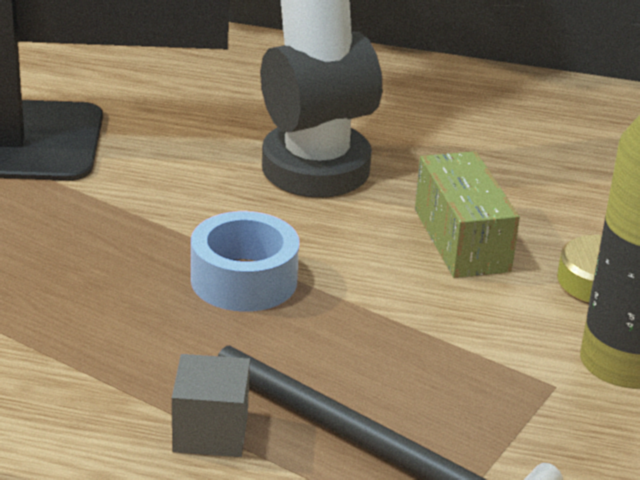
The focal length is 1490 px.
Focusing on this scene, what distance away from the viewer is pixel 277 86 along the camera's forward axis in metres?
1.601

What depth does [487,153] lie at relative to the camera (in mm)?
1736

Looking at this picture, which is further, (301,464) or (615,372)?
(615,372)

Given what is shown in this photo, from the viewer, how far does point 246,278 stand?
4.685ft

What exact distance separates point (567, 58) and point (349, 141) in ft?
1.337

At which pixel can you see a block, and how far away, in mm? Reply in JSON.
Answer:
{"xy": [210, 405], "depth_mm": 1244}

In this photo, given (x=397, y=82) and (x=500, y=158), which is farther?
(x=397, y=82)

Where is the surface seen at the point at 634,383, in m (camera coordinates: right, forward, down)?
(0.291, 1.378, 0.133)

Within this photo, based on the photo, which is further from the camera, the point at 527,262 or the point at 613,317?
the point at 527,262

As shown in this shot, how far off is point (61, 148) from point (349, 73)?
34.3 cm

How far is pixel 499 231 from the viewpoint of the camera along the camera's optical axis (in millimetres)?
1498

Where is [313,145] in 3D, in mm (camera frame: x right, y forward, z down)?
(-7, 1624, -103)

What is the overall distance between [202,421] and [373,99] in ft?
1.622

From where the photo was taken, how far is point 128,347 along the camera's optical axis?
139.3 centimetres

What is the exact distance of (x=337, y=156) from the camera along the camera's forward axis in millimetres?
1640

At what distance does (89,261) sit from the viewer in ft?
4.945

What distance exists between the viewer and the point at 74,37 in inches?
64.10

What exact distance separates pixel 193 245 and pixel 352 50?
0.973ft
